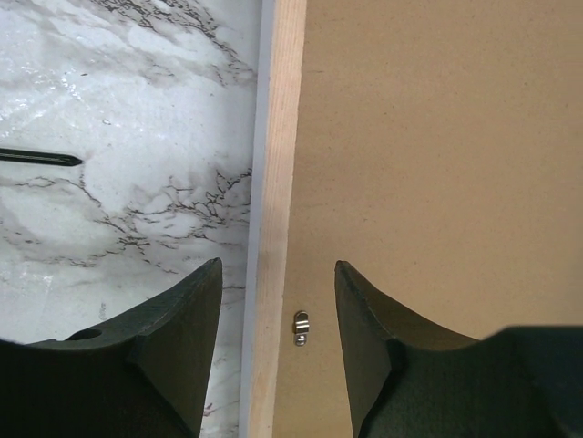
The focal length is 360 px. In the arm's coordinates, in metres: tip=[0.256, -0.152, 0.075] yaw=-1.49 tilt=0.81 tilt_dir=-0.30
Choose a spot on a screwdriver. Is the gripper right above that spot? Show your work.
Screwdriver: pixel (16, 155)
Spot straight below the gripper: (259, 254)
Offset right in the image ≈ -0.104 m
Offset up in the image ≈ 0.049 m
Image right, in the arm's axes = (cos(yaw), sin(yaw)) = (cos(-1.49), sin(-1.49)) = (0.081, -0.997)
Image up, in the arm's axes = (-sin(yaw), cos(yaw)) = (0.997, 0.081)
Move = offset right * image right + offset up * image up = -0.104 * (0.081, -0.997) + 0.049 * (0.997, 0.081) = (0.040, 0.108) m
Target = tip + move = (0.256, -0.152) + (0.040, 0.108) = (0.296, -0.044) m
Distance to move = sqrt(0.040^2 + 0.108^2) = 0.115 m
Lined up (within 0.02 m)? 0.115 >= 0.02, so no
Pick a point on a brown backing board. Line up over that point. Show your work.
Brown backing board: pixel (438, 172)
Spot straight below the gripper: (259, 254)
Offset right in the image ≈ 0.110 m
Offset up in the image ≈ 0.040 m
Image right, in the arm's axes = (cos(yaw), sin(yaw)) = (cos(-1.49), sin(-1.49)) = (0.081, -0.997)
Image up, in the arm's axes = (-sin(yaw), cos(yaw)) = (0.997, 0.081)
Move = offset right * image right + offset up * image up = 0.110 * (0.081, -0.997) + 0.040 * (0.997, 0.081) = (0.049, -0.106) m
Target = tip + move = (0.256, -0.152) + (0.049, -0.106) = (0.305, -0.258) m
Distance to move = sqrt(0.049^2 + (-0.106)^2) = 0.117 m
Already lined up (within 0.02 m)? 0.117 >= 0.02, so no
